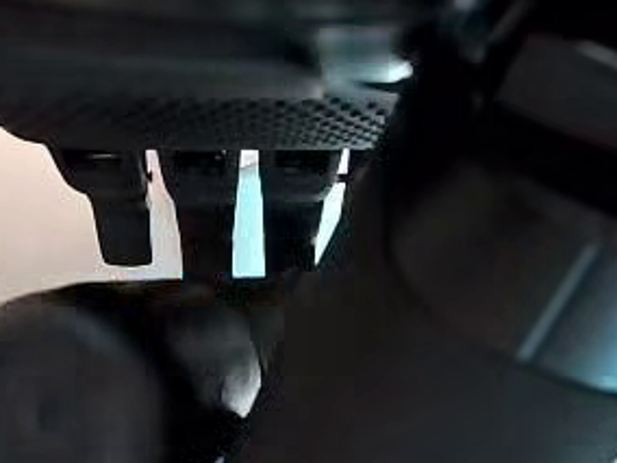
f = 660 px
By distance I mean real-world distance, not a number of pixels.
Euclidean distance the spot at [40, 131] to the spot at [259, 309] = 3 cm
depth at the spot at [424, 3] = 5 cm
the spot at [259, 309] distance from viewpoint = 8 cm
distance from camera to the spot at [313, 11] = 5 cm
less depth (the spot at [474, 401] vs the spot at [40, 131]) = The spot at [474, 401]
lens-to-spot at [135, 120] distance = 7 cm
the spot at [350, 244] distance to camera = 5 cm
